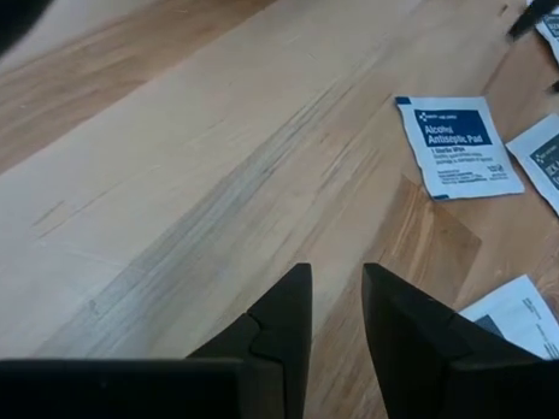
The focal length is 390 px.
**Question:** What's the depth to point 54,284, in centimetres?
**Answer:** Roughly 10.4 cm.

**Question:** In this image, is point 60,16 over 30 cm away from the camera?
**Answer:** No

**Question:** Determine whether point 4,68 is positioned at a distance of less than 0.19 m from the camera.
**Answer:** Yes

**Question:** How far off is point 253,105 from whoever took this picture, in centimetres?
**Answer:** Approximately 14.6 cm.

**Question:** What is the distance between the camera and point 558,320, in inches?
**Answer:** I'd say 5.5 in.

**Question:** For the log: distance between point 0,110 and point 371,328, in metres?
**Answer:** Roughly 0.124 m.

